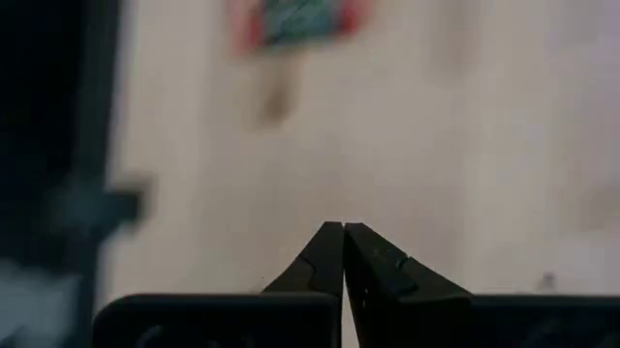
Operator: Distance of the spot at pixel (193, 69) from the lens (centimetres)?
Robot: 16.4 centimetres
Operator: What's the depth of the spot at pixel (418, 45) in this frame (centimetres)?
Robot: 16.1 centimetres
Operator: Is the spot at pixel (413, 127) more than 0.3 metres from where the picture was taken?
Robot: no
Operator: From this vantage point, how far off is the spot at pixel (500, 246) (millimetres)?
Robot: 158 millimetres
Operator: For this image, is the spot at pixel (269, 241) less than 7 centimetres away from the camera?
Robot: no
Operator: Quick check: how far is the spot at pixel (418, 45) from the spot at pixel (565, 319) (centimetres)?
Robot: 15.2 centimetres
